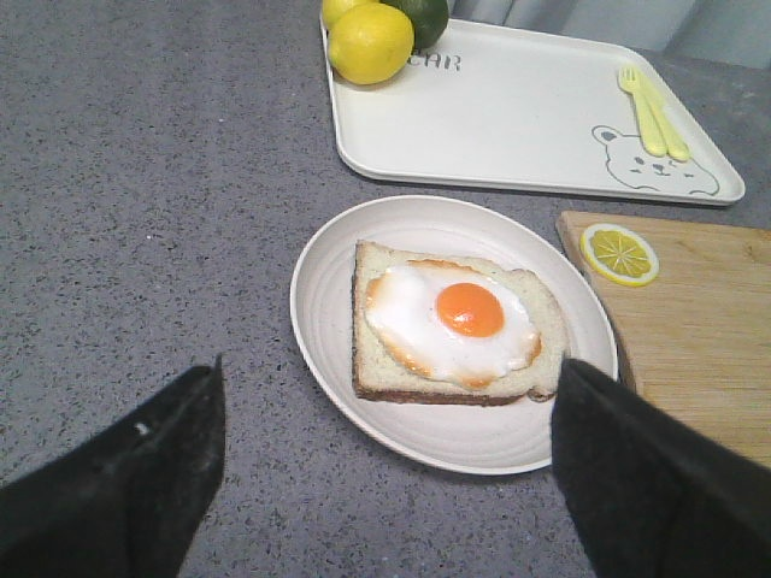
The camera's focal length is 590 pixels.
- the egg-topped sandwich at x=453, y=330 measured width: 13.4 cm
- nearest pick (the plate at x=459, y=438, the lemon at x=614, y=249): the plate
- more distant: the egg-topped sandwich at x=453, y=330 or the lime at x=427, y=21: the lime
